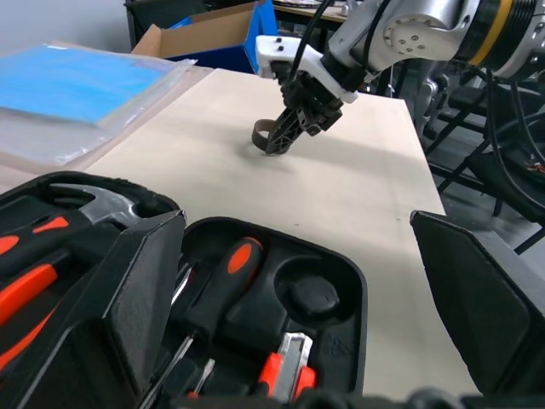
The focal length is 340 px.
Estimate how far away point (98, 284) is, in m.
0.063
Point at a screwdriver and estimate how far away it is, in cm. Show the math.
Pixel: (232, 277)
Endpoints: (185, 315), (213, 334)
Apparent span = sqrt((213 - 185)**2 + (334 - 315)**2) = 34 px
True span ~ 2.0 cm
Depth = focal length * true span / apparent span = 340 * 2.0 / 34 = 20.0 cm
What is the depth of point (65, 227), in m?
0.230
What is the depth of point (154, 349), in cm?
7.5
